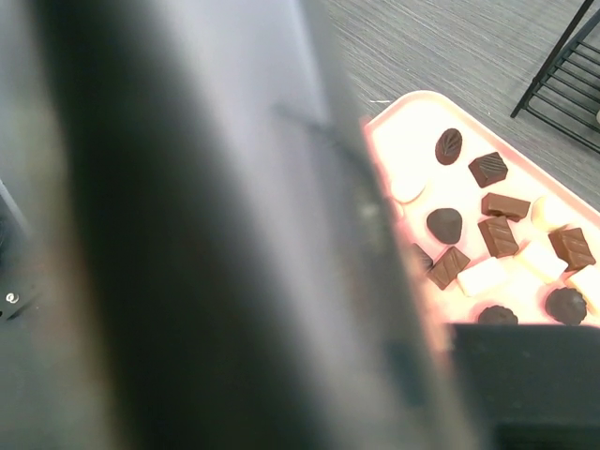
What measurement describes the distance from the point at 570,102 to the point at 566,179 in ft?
0.283

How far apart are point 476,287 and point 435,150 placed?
0.460 ft

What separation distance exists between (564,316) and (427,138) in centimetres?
19.8

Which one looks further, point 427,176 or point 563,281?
point 427,176

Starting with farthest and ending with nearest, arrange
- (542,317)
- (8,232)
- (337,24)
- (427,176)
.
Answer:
(337,24)
(8,232)
(427,176)
(542,317)

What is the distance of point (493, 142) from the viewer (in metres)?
0.356

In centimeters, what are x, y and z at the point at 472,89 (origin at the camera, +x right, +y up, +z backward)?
(18.2, 14.4, -38.9)

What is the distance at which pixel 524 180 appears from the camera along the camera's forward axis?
1.124 feet

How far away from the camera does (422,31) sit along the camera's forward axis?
0.425 metres

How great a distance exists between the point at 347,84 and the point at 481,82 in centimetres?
14.3

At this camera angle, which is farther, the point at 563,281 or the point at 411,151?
the point at 411,151

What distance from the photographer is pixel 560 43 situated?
288 mm

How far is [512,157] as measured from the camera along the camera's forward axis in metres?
0.348

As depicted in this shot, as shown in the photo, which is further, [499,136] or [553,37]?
[553,37]

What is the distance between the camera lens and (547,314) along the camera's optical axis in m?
0.302

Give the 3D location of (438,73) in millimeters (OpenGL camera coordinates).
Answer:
(151, 166, -401)

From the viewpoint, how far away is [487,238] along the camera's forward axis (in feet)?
1.071

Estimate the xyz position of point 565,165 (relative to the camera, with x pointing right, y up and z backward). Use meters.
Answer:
(0.253, 0.057, -0.347)

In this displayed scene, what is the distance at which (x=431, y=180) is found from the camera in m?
0.356

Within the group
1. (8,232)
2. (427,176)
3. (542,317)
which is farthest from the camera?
(8,232)

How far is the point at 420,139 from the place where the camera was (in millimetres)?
372

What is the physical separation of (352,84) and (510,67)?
0.170 meters

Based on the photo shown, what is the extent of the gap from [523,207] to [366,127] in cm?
16.6
